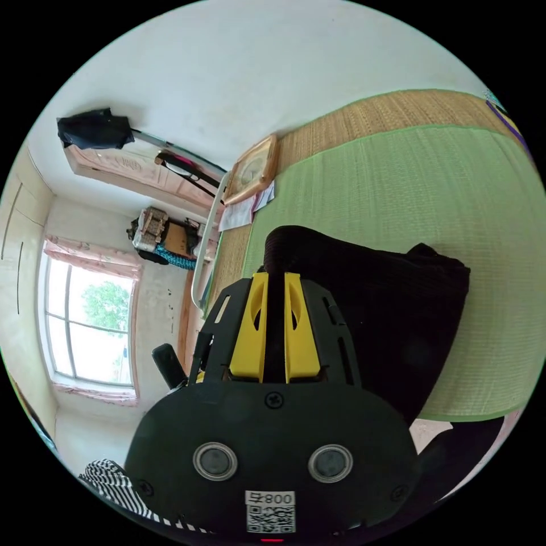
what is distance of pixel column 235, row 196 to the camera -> ~115.9 cm.
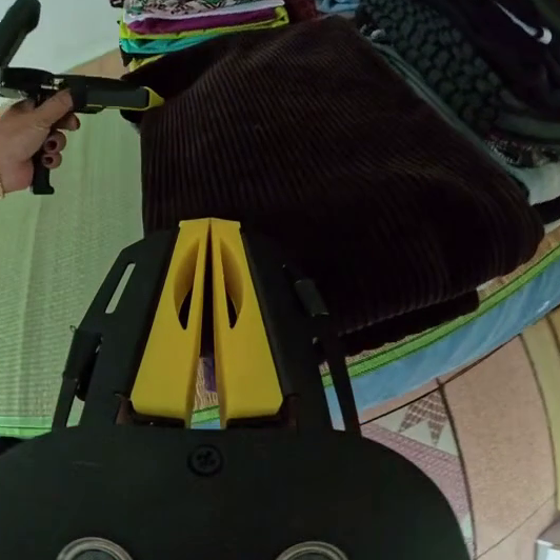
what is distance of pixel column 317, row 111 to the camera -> ~34.4 cm.
